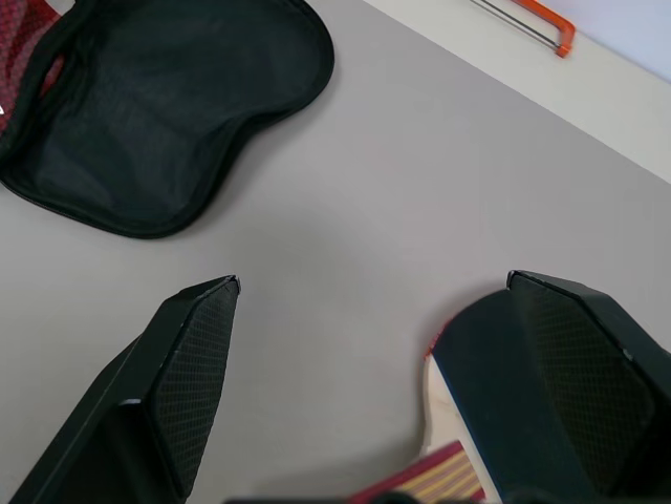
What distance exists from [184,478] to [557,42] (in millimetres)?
539

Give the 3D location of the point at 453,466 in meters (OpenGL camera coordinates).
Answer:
(0.054, -0.094, -0.179)

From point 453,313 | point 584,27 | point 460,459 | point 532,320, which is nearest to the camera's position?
point 532,320

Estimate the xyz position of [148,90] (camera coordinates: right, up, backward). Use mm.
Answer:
(-118, 104, -266)

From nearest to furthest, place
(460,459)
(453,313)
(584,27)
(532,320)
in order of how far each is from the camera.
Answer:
(532,320)
(460,459)
(453,313)
(584,27)

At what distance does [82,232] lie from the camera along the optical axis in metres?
0.218

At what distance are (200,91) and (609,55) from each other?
481 mm

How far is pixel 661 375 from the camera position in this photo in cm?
6.1

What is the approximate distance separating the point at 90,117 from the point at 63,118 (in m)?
0.014

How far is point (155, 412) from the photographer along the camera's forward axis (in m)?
0.061

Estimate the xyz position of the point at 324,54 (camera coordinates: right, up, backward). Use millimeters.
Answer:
(-4, 157, -328)

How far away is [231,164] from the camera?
0.261 meters

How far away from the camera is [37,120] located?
23.7 cm

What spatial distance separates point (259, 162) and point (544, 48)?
0.370 meters

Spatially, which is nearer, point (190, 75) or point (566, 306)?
point (566, 306)

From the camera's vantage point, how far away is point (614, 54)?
0.488 m

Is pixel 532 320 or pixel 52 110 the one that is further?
pixel 52 110

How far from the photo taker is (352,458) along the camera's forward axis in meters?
0.196

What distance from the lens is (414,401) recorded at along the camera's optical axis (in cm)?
21.8

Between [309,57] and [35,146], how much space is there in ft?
0.653

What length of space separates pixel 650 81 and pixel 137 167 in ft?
1.835

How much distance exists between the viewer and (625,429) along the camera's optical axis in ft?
0.209
